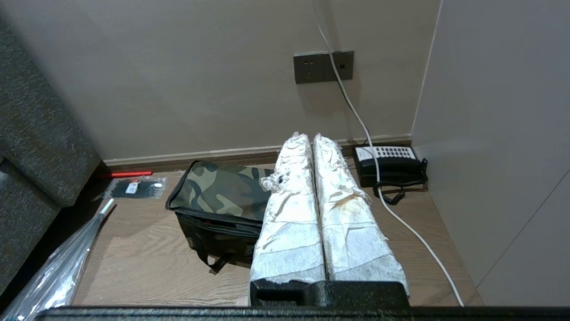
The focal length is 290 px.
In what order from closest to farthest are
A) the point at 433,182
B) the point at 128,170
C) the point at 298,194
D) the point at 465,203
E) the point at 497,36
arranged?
1. the point at 298,194
2. the point at 497,36
3. the point at 465,203
4. the point at 433,182
5. the point at 128,170

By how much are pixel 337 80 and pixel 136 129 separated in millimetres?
705

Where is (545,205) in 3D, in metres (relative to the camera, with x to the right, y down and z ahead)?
(0.435, 0.071, 0.478)

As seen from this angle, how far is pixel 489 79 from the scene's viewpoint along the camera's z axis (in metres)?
0.59

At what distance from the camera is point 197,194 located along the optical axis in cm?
79.0

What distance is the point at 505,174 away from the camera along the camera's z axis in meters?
0.57

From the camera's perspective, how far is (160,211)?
0.99 metres

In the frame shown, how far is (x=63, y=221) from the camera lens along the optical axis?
984mm

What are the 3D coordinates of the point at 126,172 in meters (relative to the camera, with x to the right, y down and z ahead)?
(-0.625, 0.038, 1.121)

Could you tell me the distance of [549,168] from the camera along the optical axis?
0.46 meters

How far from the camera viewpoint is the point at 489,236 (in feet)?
2.08

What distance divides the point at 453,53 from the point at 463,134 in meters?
0.21

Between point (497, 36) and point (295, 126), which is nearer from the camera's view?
point (497, 36)

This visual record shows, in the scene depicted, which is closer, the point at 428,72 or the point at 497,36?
the point at 497,36

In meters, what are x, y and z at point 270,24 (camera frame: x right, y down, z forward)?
(-0.043, -0.370, 0.771)

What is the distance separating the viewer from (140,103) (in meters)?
0.93

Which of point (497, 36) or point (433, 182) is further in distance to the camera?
point (433, 182)

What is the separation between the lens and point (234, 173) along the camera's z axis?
2.686 ft

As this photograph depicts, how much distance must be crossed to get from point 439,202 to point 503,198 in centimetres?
28.5

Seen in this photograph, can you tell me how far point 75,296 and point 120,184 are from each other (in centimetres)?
41.4

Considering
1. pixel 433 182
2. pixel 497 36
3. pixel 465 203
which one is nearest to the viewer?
pixel 497 36

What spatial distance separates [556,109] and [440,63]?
1.268ft

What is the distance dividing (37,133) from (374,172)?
100.0cm
